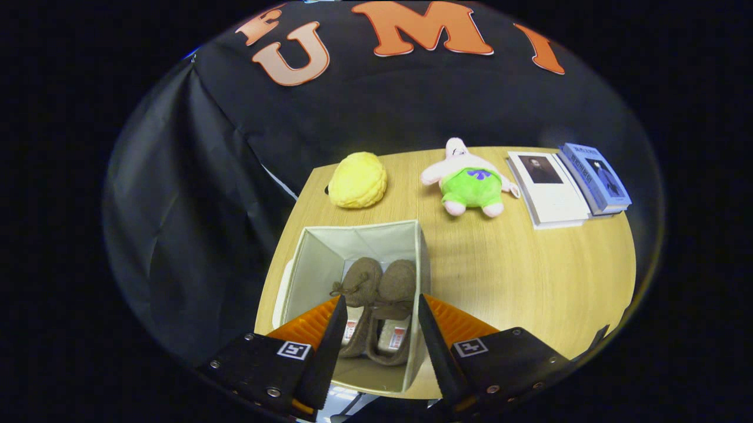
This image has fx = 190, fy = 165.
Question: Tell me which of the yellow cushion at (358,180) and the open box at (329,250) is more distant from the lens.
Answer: the yellow cushion

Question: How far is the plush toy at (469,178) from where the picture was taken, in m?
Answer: 0.344 m

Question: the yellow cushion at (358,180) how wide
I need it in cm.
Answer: 14.3 cm

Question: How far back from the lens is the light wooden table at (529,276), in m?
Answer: 0.288 m

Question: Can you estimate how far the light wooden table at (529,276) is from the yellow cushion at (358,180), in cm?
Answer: 45.5 cm

